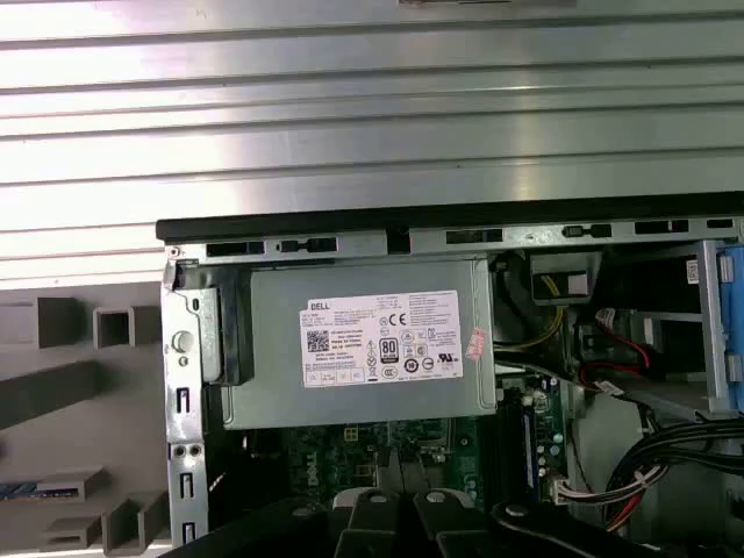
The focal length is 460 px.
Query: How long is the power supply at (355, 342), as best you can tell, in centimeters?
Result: 11.6
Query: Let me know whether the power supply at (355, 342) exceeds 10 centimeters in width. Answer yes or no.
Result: No.
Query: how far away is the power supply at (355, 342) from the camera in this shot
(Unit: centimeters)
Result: 22.3
